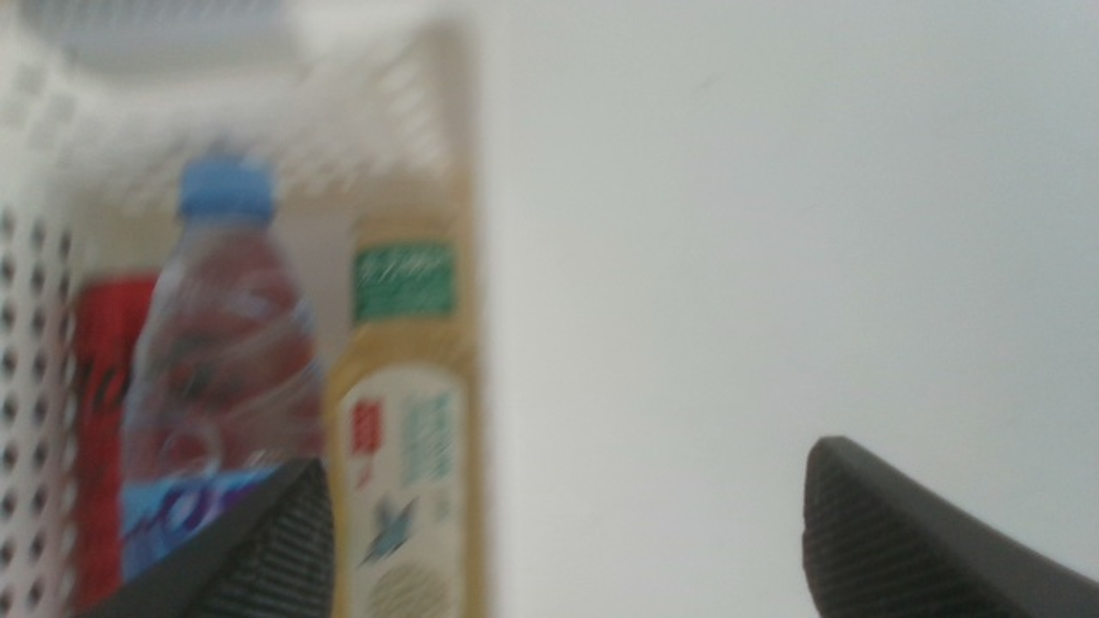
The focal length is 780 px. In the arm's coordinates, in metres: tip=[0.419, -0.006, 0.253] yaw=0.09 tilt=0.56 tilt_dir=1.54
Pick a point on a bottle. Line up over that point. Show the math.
Bottle: at (402, 378)
Where the gripper would land: (527, 479)
Error right in the image ≈ -0.043 m
Error up in the image ≈ 0.035 m
Image right, in the arm's axes = (cos(yaw), sin(yaw)) = (cos(0.09), sin(0.09)) = (0.996, 0.090)
Image up, in the arm's axes = (-sin(yaw), cos(yaw)) = (-0.090, 0.996)
Move = error right × image right + error up × image up = -0.043 × (0.996, 0.090) + 0.035 × (-0.090, 0.996) = (-0.046, 0.031) m
Target = tip + move = (0.419, -0.006) + (-0.046, 0.031) = (0.373, 0.025) m
Length of the move = √((-0.046)² + 0.031²) = 0.055 m
Lined up before the move (within 0.02 m)? 0.055 ≥ 0.02, so no
